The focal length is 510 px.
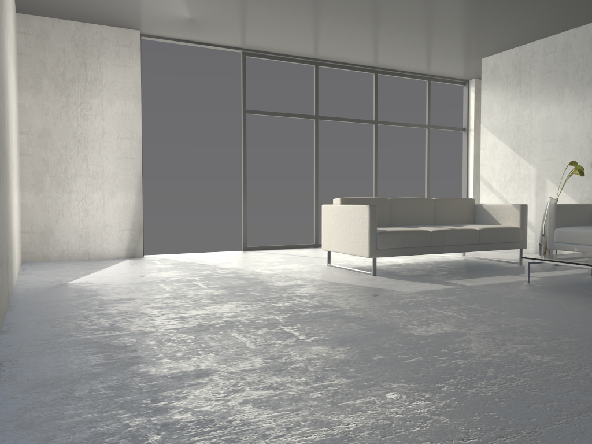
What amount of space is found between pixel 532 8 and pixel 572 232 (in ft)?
7.27

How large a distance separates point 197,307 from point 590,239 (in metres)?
3.59

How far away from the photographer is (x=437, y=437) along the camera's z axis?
133cm

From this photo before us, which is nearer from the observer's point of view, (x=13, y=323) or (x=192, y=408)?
(x=192, y=408)

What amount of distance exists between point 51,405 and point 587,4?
5.53 meters

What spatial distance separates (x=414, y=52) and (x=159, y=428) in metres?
6.04

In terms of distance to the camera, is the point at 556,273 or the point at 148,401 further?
the point at 556,273

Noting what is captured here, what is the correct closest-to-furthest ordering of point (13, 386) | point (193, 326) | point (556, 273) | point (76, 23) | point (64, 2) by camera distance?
point (13, 386)
point (193, 326)
point (556, 273)
point (64, 2)
point (76, 23)

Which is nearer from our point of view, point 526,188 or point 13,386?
point 13,386

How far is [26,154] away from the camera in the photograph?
17.0 feet

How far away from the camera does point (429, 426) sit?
140cm

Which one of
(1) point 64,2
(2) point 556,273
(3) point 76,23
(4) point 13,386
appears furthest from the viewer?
(3) point 76,23

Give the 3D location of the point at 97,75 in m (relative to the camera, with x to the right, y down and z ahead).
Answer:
(-2.11, -1.56, 5.46)

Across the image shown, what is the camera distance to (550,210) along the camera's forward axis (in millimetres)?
4955

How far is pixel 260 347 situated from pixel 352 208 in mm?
2438

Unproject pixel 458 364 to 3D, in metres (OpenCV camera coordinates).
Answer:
(0.61, 0.54, 1.93)

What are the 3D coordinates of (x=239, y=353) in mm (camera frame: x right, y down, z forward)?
(-228, 533, 2077)

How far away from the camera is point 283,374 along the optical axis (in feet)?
5.99

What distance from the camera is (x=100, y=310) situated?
2901mm

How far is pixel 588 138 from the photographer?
5458 millimetres

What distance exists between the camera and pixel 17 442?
4.29ft

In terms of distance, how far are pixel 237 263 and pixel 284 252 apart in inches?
45.1

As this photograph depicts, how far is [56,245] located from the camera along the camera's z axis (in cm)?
533
